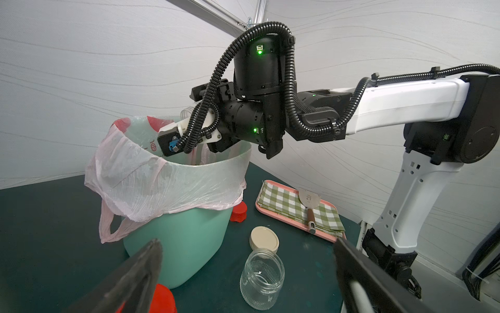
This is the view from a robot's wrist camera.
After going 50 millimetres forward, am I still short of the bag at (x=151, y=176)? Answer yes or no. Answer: Yes
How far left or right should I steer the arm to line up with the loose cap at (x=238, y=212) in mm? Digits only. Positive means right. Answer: -24
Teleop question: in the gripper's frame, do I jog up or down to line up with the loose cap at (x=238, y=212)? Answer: down
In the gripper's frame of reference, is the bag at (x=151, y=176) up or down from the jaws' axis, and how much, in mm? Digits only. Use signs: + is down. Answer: 42
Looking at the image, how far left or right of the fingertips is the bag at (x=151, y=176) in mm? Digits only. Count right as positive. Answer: -123
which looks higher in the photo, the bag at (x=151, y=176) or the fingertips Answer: The bag at (x=151, y=176)
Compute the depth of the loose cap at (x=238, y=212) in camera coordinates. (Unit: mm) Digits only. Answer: 510
